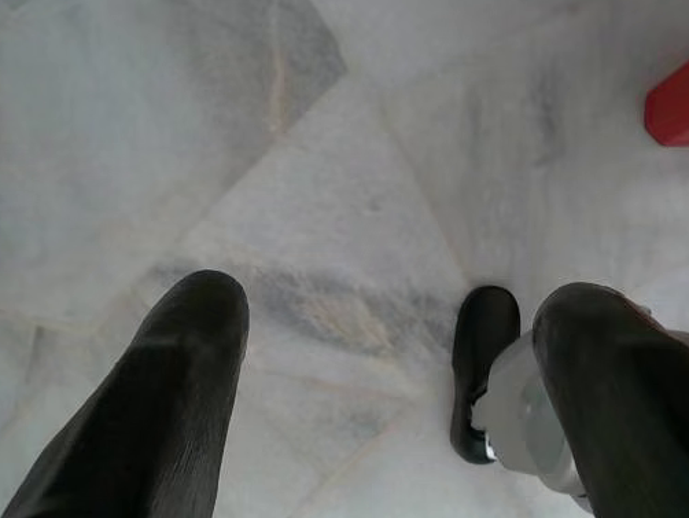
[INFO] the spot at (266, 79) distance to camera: 26 in
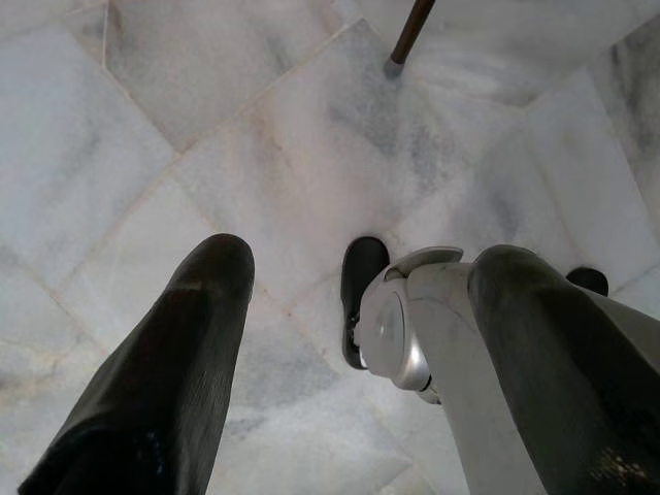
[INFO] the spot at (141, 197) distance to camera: 24 in
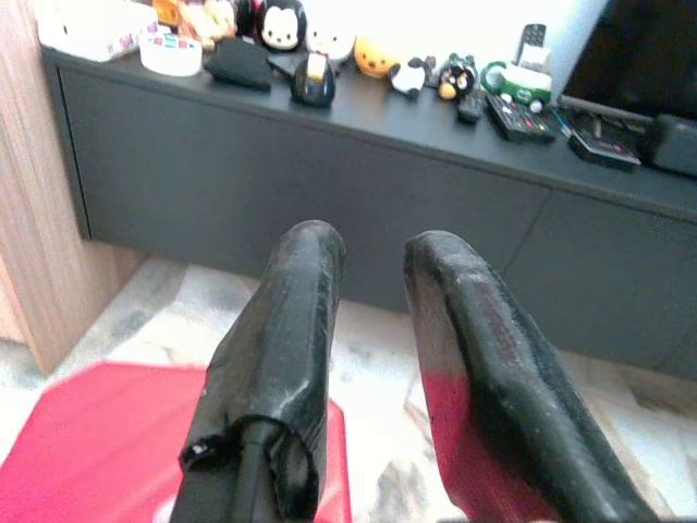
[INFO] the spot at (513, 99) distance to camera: 38 in
